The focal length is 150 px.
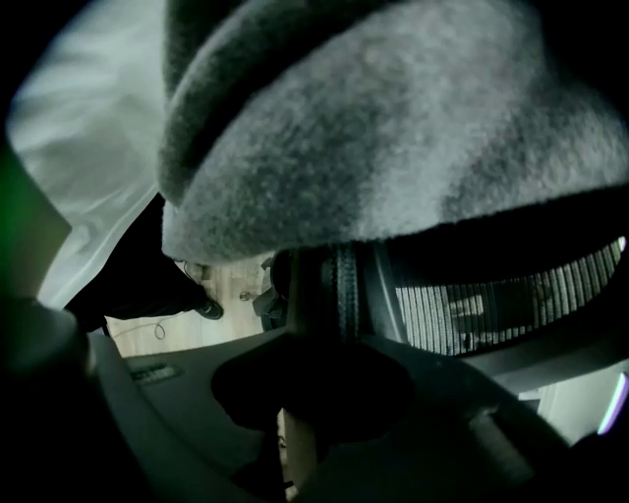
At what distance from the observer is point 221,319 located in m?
0.857

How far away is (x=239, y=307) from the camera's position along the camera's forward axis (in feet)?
3.085

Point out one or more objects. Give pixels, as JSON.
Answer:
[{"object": "garment", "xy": [373, 129]}]

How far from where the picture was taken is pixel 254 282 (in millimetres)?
1044

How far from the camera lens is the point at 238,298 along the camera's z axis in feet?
3.147

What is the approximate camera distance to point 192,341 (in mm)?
714

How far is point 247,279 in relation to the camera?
103.1 cm
